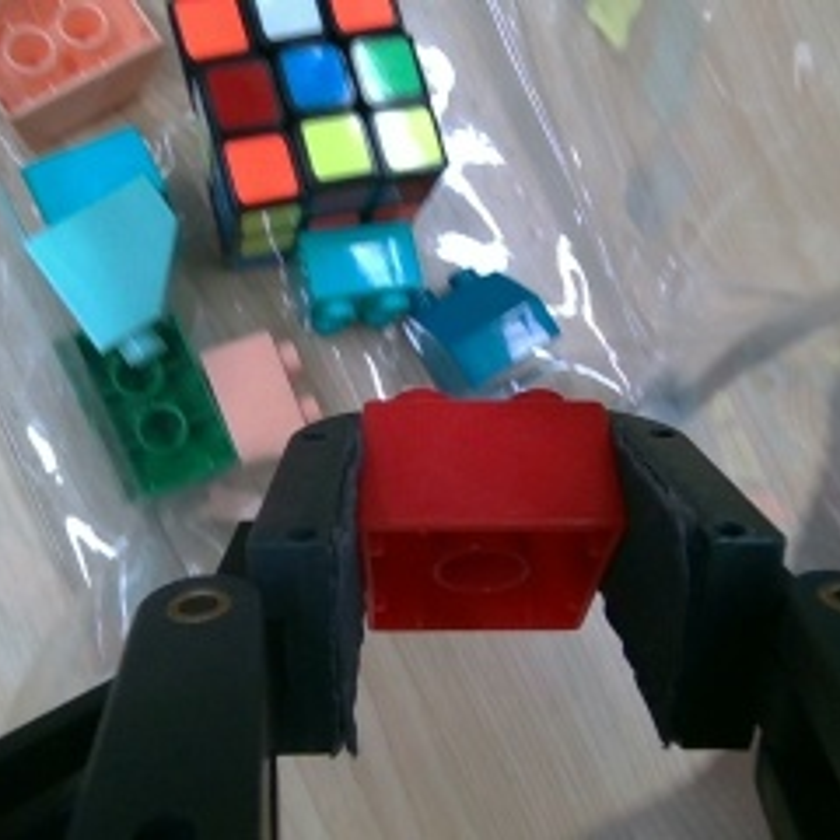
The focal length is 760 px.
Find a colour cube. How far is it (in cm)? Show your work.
Location: (299, 64)
Edge pixels: (210, 132), (422, 84)
Apparent size = √((422 - 210)² + (132 - 84)²) = 217 px
True size ≈ 5.4 cm
Depth = focal length · true size / apparent size = 760 · 5.4 / 217 = 18.9 cm
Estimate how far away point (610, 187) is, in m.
0.264
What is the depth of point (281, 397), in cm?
20.2
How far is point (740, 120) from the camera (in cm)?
27.8
